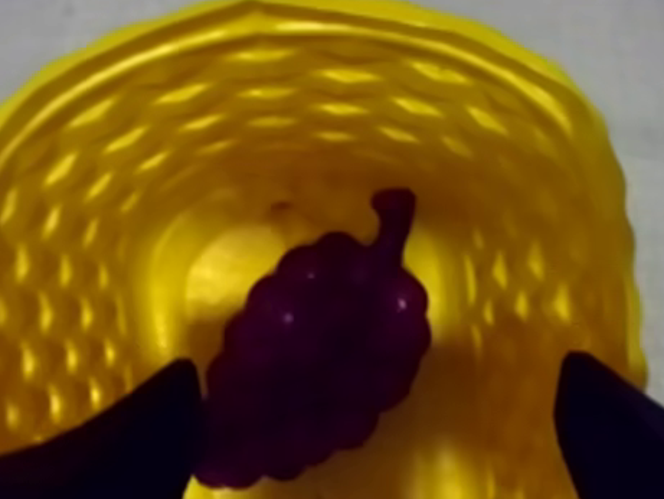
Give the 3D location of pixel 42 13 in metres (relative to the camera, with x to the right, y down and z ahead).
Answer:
(-0.154, -0.121, 0.246)

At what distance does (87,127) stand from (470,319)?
154mm

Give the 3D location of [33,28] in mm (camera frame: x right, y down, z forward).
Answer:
(-158, -113, 246)

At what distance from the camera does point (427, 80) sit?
0.157 m

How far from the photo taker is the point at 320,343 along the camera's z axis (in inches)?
7.05

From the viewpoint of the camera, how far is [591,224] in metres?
0.138

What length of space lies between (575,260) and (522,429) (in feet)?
0.228

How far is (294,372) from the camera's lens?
178 mm

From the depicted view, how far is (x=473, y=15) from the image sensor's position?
0.238m

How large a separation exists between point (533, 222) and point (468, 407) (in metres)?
0.088

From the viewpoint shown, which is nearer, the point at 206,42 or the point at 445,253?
the point at 206,42

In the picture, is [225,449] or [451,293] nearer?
[225,449]

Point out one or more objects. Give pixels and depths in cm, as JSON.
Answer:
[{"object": "yellow basket", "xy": [75, 168], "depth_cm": 16.5}]

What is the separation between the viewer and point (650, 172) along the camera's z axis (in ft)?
0.746

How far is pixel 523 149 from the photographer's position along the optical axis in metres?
0.160

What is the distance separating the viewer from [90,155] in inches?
6.56

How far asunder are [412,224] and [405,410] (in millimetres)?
75

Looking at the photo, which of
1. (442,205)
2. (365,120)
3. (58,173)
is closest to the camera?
(58,173)
